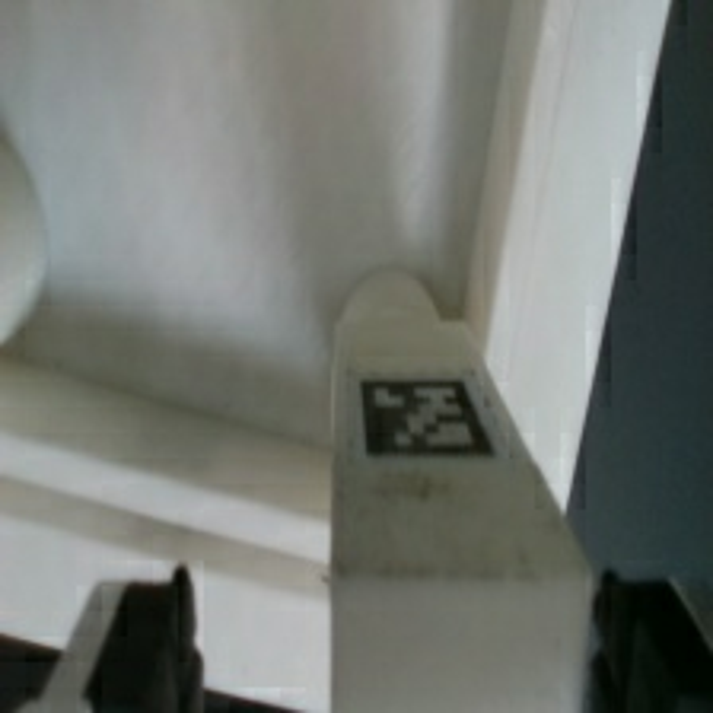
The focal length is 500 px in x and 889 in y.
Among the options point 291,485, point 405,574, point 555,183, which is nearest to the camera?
point 405,574

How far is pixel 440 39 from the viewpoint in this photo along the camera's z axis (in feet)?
0.45

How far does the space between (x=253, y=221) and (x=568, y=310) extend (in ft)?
0.28

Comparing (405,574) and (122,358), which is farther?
(122,358)

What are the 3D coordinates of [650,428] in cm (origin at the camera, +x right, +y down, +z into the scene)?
(9.3, 1.4, 16.1)

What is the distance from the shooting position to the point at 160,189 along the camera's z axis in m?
0.14

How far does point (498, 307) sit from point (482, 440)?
0.149 ft

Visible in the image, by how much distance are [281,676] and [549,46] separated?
115mm

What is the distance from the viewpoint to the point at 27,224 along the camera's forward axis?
13.5 centimetres

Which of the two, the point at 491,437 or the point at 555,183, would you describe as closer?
the point at 491,437

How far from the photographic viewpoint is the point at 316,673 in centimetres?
14.3

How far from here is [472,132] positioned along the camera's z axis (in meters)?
0.14

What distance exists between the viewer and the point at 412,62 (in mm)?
138

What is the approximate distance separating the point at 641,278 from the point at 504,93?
0.185 ft

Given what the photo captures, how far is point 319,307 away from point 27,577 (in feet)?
0.29

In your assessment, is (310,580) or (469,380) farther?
(310,580)

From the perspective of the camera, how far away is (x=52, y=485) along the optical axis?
130mm

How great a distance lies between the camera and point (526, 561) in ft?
0.21

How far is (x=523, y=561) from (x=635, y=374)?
11.4 centimetres

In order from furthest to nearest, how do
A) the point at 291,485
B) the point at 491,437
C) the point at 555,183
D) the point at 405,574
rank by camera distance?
the point at 291,485
the point at 555,183
the point at 491,437
the point at 405,574

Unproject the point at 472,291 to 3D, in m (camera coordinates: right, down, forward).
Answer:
(0.032, -0.010, 0.144)

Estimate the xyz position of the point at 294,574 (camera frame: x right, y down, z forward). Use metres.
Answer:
(-0.018, 0.035, 0.138)

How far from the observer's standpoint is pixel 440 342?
0.370 ft
